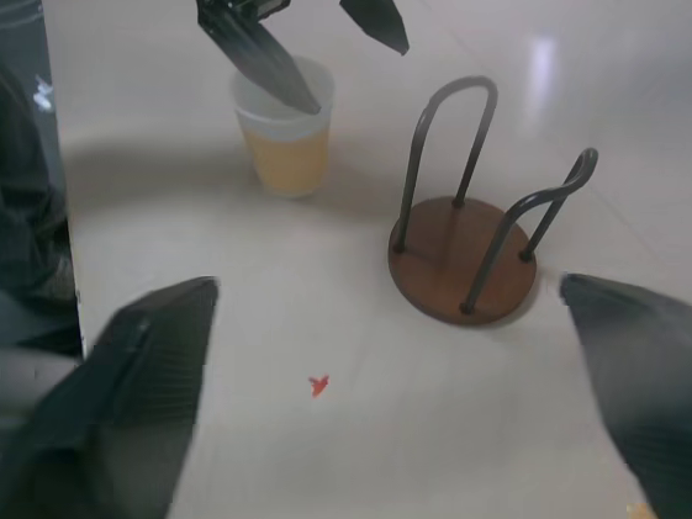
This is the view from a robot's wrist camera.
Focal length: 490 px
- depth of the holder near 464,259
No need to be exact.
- 0.34 metres.
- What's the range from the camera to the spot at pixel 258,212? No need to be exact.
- 0.36 metres.
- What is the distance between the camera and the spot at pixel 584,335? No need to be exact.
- 0.09 metres.
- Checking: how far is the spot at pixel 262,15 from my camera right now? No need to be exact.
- 0.25 metres.
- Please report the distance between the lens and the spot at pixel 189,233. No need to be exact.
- 0.36 metres.
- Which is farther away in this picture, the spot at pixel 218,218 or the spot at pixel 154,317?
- The spot at pixel 218,218.
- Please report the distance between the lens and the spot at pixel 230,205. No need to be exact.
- 0.37 metres.
